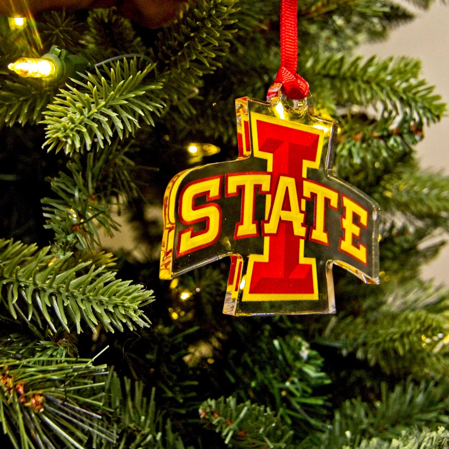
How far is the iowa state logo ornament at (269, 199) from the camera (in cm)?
48.9
